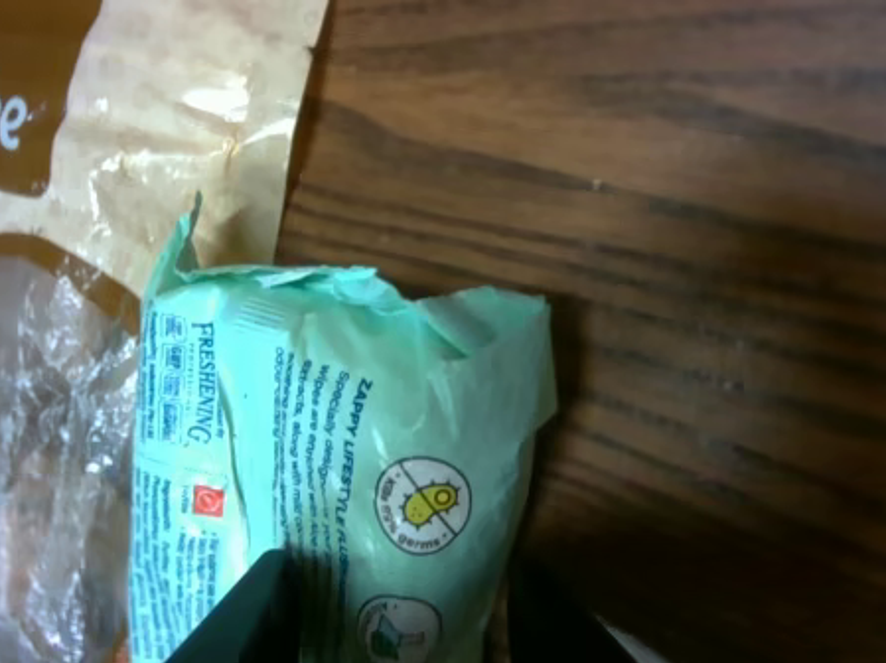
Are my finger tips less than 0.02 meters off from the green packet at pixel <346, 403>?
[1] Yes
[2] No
2
